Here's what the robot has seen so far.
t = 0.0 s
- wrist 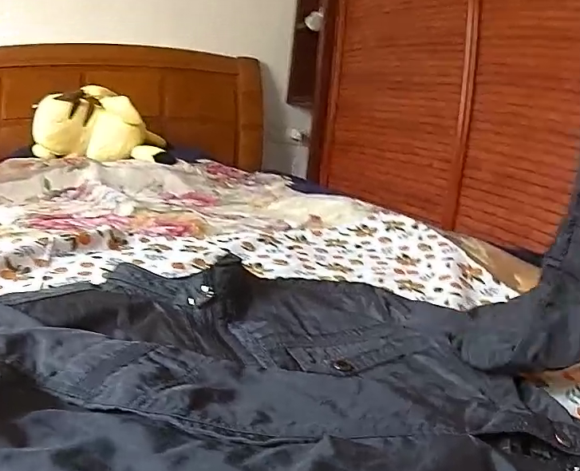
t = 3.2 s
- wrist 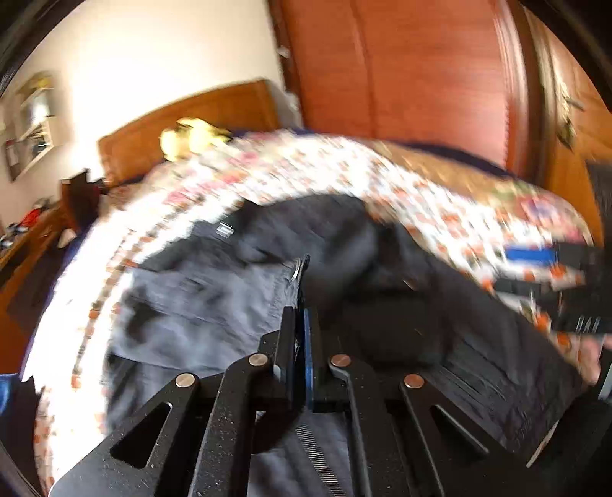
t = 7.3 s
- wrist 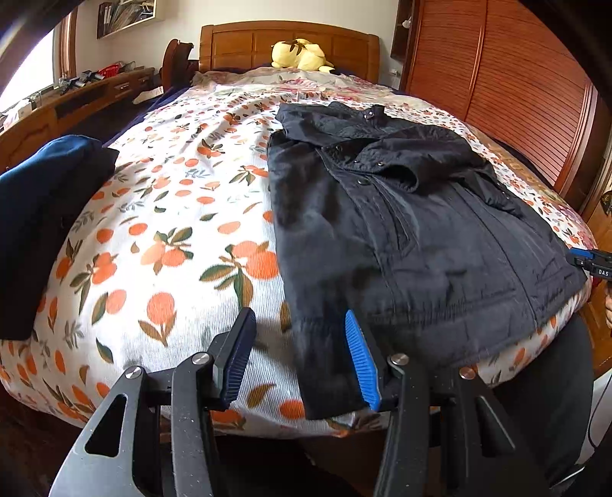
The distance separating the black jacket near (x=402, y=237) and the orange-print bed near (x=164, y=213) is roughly 0.21 m.
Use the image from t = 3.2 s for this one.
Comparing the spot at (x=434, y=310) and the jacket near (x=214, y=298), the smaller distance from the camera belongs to the spot at (x=434, y=310).
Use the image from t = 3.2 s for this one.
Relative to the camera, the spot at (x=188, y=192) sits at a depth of 0.85 m.
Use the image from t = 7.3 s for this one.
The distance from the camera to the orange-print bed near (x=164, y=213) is 0.20 m.
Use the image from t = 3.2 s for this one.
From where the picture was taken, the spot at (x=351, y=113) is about 1.04 m away.
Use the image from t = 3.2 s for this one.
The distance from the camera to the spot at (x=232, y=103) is 1.43 m.
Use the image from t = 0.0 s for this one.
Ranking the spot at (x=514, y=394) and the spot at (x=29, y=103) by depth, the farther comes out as the spot at (x=29, y=103).
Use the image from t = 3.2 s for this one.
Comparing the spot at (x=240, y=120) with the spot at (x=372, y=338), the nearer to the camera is the spot at (x=372, y=338).
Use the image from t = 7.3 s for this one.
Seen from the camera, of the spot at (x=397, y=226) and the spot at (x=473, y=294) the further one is the spot at (x=397, y=226).
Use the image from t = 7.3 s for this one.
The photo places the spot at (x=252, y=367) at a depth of 0.11 m.
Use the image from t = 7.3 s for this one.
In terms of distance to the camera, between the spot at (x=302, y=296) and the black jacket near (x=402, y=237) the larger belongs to the black jacket near (x=402, y=237).
